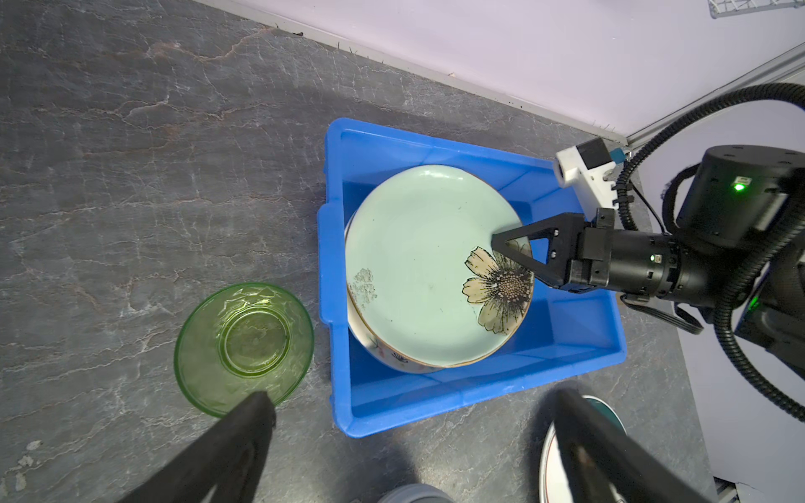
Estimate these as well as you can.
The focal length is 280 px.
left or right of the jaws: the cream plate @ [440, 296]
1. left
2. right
2.
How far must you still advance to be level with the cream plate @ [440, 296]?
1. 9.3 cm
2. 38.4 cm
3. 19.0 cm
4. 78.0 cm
3.
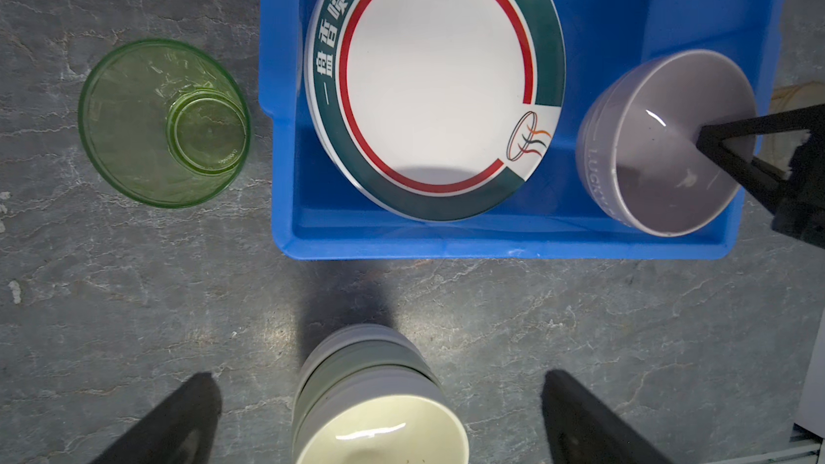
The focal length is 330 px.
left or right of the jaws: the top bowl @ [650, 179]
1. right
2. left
1.
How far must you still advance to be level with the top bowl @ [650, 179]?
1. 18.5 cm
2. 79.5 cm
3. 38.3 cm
1.
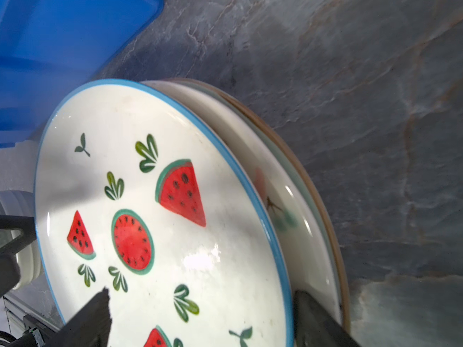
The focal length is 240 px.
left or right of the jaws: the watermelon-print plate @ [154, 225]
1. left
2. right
1.
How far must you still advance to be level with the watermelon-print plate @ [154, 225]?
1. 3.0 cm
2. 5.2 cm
2.
